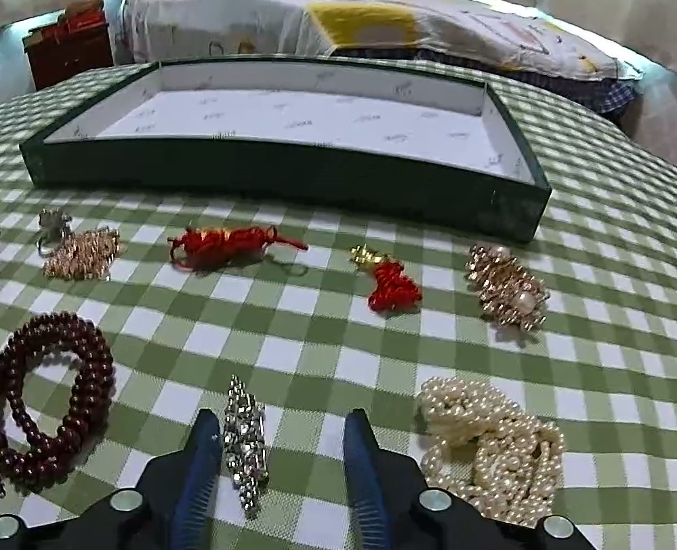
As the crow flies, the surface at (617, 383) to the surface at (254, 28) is 32.8 inches.
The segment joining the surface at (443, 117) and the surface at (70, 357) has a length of 13.3 inches.
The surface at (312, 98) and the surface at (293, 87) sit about 1.2 inches from each other.
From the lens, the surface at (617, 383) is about 5.8 inches away.
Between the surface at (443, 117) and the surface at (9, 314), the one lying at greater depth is the surface at (443, 117).
